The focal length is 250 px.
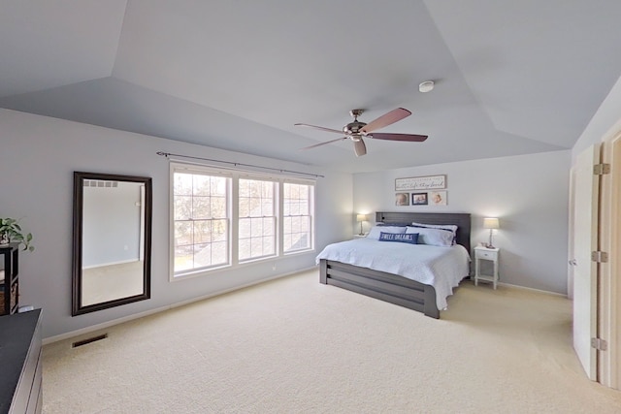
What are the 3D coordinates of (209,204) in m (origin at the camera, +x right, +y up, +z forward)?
(-1.69, 0.05, 4.15)

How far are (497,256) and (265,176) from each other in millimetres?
4410

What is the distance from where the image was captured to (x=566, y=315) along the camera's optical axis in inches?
130

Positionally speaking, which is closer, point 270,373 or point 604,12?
point 604,12

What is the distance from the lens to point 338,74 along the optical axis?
2150 millimetres

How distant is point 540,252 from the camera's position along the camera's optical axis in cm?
423

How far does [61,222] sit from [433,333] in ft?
14.5

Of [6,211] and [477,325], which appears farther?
[477,325]

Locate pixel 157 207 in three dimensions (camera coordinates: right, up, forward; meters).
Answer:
(-2.15, 0.00, 3.51)

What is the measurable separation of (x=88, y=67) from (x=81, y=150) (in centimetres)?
133

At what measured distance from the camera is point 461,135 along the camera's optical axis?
3.80 meters

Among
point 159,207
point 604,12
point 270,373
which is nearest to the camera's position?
point 604,12

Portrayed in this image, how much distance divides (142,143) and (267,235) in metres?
2.57

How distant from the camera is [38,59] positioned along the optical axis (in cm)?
181

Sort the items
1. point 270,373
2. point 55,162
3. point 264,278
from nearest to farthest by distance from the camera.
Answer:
point 270,373, point 55,162, point 264,278

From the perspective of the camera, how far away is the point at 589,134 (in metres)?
2.92

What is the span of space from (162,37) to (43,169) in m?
2.21

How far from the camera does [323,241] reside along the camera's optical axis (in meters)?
6.03

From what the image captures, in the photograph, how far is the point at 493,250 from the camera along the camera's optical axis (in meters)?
4.40

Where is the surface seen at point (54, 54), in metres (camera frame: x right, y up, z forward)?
(-1.83, 1.09, 1.79)

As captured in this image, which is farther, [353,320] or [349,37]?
[353,320]

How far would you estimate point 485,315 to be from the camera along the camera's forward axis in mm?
3363

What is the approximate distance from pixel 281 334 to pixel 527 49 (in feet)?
10.9
